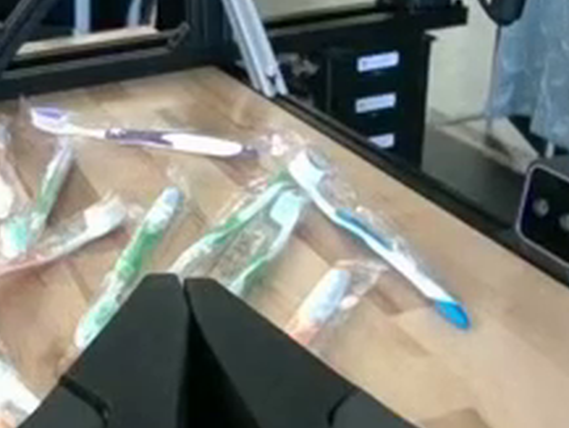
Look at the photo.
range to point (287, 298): 0.446 m.
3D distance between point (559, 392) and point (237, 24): 0.464 m.
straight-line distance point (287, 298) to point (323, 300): 0.019 m.
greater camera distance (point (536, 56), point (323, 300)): Point (536, 56).
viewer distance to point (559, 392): 0.391 m.
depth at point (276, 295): 0.449 m.
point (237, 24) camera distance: 0.755 m.
